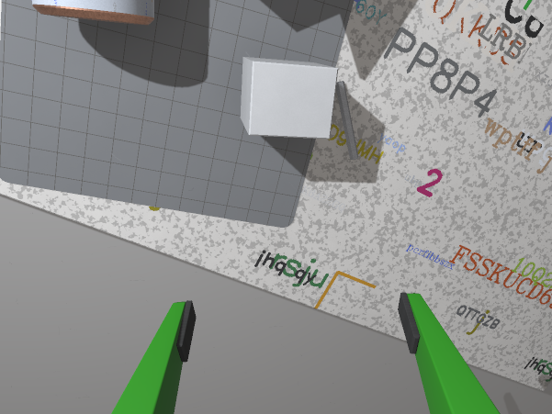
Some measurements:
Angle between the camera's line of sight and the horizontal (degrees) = 67°
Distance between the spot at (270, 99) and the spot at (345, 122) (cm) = 10.7 cm
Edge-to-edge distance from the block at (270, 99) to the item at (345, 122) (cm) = 2.0 cm
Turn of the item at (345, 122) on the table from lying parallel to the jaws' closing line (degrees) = 78°
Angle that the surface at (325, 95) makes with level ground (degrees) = 0°
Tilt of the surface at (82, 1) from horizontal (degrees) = 1°
